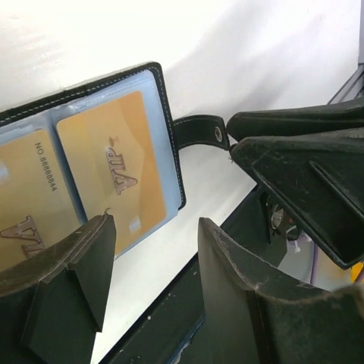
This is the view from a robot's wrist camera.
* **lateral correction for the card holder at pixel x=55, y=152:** Left by 1.9 inches
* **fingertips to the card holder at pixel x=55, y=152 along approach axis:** 1.1 inches
